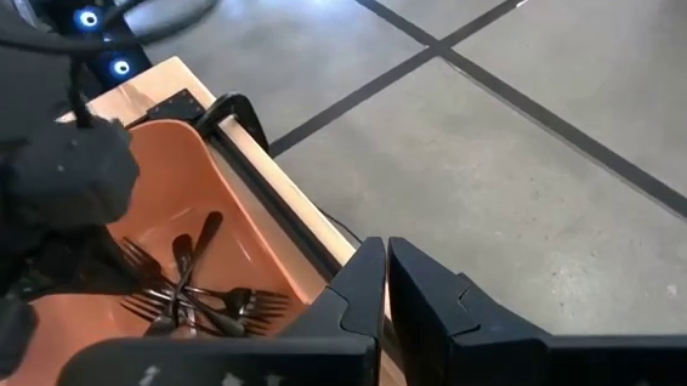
How much distance separates the camera from the orange bin at column 164, row 193?
Answer:
0.42 meters
the black forks at column 193, row 293 vs point column 403, row 57, which is further away
Answer:
point column 403, row 57
Please estimate how far the orange bin at column 164, row 193 lies from the black forks at column 193, row 293.
Answer:
0.11 meters
How far away does point column 522, row 39 sit from the point where this was shot?
Answer:
1.81 meters
Distance of point column 308, row 32 from the lens?
Answer:
2.05 meters
Ranking point column 403, row 145 and point column 287, row 209 by distance from the camera, which comes out farther?
Answer:
point column 403, row 145
Would you say point column 305, row 16 sits under 1.3 meters away from the camera? Answer yes or no.
Answer:
no
What's the distance to point column 441, row 319 from the camera position?
Answer:
0.06 meters
